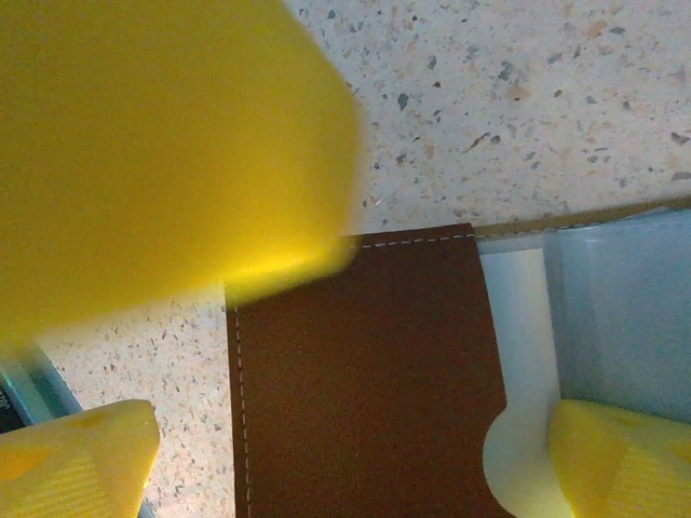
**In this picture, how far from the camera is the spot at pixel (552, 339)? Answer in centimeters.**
9.5 cm

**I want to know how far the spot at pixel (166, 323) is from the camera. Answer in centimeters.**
17.4 cm

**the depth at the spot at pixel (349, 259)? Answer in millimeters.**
105 mm

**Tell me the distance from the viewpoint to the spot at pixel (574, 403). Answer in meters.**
0.086 m

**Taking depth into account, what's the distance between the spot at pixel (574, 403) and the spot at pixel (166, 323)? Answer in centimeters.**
15.0 cm

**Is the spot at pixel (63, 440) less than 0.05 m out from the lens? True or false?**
false

